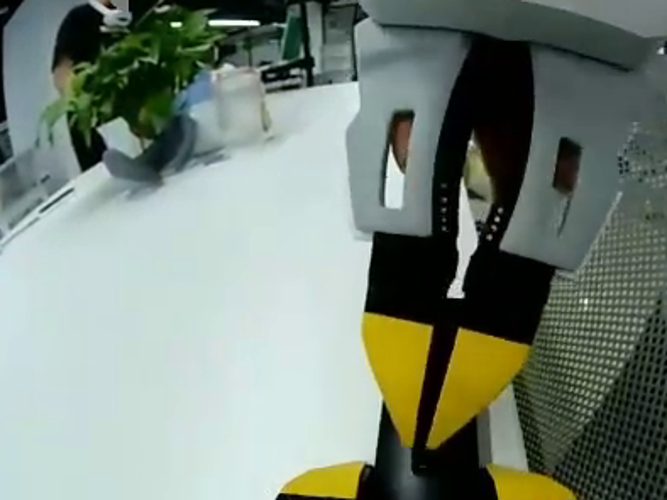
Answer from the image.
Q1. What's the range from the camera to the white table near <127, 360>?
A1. 0.201 metres.

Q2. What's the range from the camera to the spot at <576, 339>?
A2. 0.145 metres.

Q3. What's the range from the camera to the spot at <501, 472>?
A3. 0.079 metres.

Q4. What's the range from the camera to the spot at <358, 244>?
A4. 0.265 metres.

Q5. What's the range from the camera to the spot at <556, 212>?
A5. 0.078 metres.

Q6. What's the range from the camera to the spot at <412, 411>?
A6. 0.100 metres.

